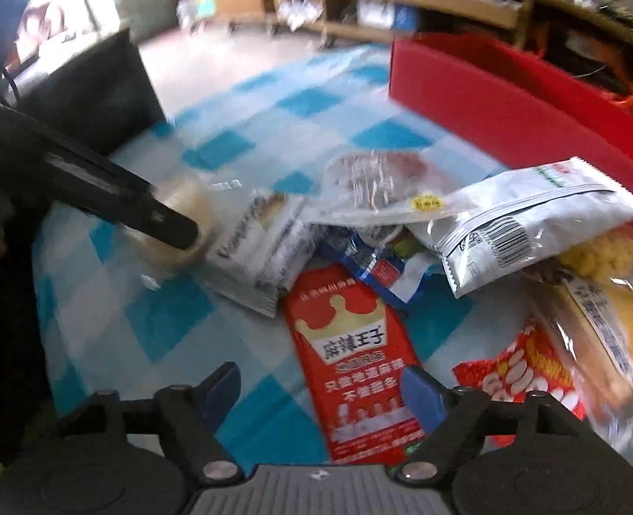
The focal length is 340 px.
### If I'm looking through this camera, how far away is the surface at (46,344)? Report lengths in centimetres.
20.0 centimetres.

### Let me know the depth of the surface at (576,372). Report lengths in centimetres.
13.0 centimetres.

### I'm checking: the red spicy-snack packet at (353,352) further than 7 centimetres from the camera? Yes or no?
Yes.

### From the camera, how far is the surface at (217,46)? Report lengths in centimetres.
152.2 centimetres.

### Which lies at the greater depth: the surface at (529,402) or the white-green pouch at (530,220)?
The white-green pouch at (530,220).

